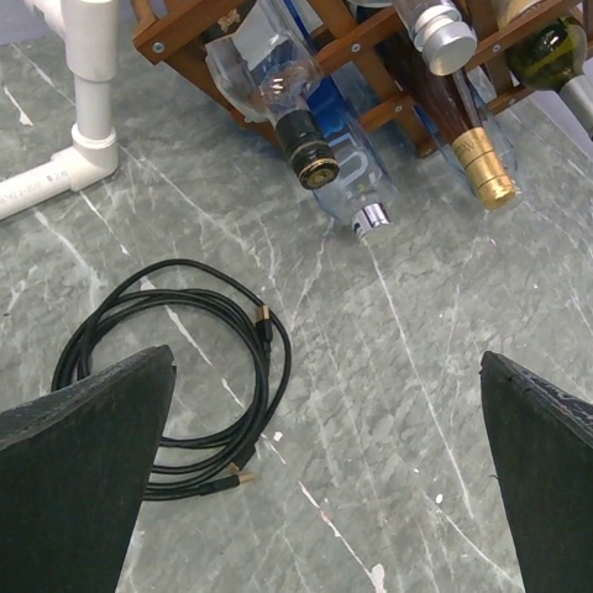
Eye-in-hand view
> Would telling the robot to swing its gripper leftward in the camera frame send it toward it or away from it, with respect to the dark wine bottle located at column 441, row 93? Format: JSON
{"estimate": "away from it"}
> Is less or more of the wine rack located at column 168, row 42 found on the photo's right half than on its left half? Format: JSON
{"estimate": "less"}
